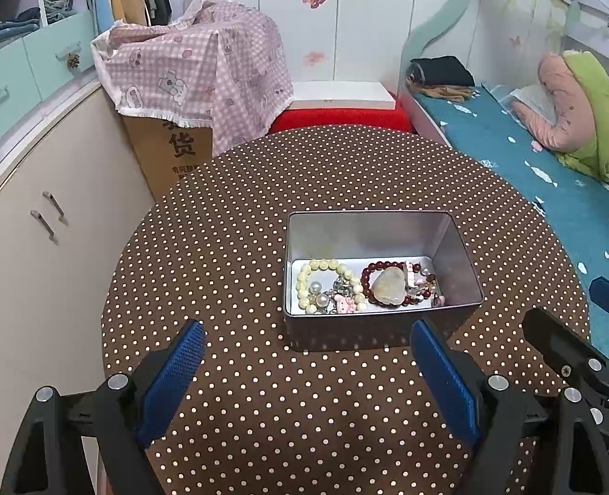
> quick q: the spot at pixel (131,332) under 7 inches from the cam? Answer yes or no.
No.
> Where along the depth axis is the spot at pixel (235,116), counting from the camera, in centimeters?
Roughly 84.9 centimeters.
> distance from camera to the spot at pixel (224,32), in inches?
Roughly 27.3 inches.
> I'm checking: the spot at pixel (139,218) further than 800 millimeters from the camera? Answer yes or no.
Yes.
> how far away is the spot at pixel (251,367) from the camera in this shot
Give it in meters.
Roughly 0.229 meters.
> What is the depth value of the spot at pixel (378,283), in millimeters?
Roughly 261 millimeters.
